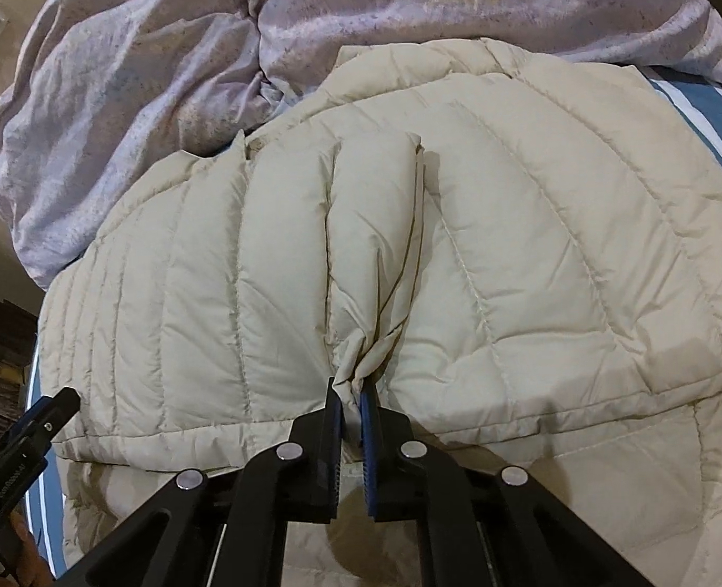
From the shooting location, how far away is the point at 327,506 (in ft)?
0.20

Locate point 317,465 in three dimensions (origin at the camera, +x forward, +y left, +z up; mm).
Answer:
(73, 11, -43)

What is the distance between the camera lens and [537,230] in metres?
0.11

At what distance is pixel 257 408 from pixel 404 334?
0.208 ft

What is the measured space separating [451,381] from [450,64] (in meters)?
0.21

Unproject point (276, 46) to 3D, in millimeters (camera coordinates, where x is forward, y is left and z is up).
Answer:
(226, 74, 226)

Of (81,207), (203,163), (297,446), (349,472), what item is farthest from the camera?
(81,207)

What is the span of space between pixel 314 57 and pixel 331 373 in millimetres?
261

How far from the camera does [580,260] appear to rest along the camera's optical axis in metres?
0.10

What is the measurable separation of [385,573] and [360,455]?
4.5cm

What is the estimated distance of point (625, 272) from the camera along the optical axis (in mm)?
89

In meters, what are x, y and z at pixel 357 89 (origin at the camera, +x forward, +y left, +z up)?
(0.197, 0.001, 0.144)

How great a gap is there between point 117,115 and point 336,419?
384mm

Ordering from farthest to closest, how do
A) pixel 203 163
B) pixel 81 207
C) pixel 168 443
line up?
pixel 81 207, pixel 203 163, pixel 168 443

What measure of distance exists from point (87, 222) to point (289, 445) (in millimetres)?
458

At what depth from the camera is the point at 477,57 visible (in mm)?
178

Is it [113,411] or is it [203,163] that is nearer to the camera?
[113,411]

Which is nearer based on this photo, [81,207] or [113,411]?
[113,411]

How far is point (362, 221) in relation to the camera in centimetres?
11.7

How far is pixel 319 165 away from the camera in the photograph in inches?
5.70

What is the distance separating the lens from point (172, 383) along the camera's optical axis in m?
0.13

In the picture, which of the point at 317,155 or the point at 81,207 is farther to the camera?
the point at 81,207

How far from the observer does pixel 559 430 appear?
0.275 ft
